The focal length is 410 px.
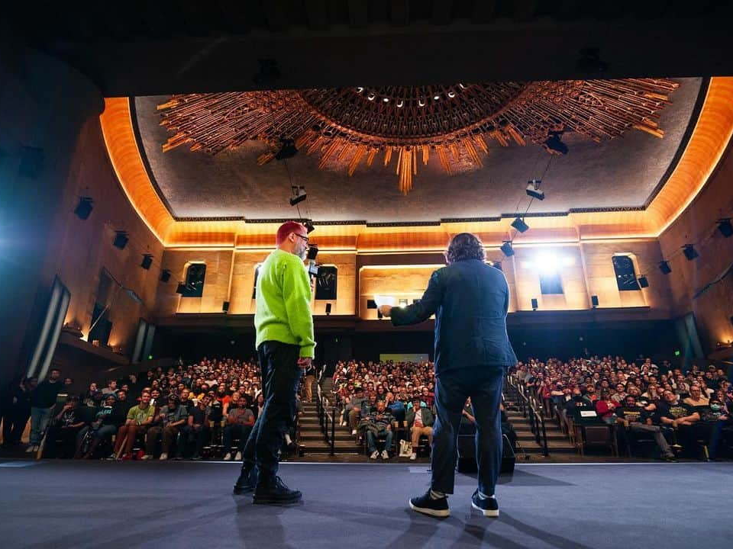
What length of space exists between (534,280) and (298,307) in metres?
15.6

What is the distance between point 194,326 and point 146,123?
8.03 meters

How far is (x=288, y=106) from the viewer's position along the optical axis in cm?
936

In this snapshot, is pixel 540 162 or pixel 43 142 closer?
pixel 43 142

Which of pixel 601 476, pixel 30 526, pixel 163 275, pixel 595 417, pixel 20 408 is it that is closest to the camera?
pixel 30 526

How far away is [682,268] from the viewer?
46.6 ft

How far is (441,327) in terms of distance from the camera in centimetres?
235

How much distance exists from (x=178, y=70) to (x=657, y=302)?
1691 centimetres

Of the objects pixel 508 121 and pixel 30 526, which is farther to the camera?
pixel 508 121

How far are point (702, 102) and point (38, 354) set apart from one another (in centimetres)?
1513

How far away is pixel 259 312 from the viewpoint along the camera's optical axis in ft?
8.62

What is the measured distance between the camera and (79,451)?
22.0 ft

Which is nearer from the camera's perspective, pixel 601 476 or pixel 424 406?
pixel 601 476

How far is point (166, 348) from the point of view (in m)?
16.6

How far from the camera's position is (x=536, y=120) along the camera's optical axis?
380 inches

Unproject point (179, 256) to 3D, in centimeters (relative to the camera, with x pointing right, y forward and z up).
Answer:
(-753, 1685, 73)

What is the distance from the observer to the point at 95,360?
1193 cm

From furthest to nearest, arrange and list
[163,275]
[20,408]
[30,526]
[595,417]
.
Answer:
[163,275], [595,417], [20,408], [30,526]

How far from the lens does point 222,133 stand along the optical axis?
1083cm

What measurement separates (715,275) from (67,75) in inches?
635

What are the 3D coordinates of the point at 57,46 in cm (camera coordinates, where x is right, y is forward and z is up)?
(-385, 523, 284)

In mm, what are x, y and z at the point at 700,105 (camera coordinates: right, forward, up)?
(8573, 10361, 4339)

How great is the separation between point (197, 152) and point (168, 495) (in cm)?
1188
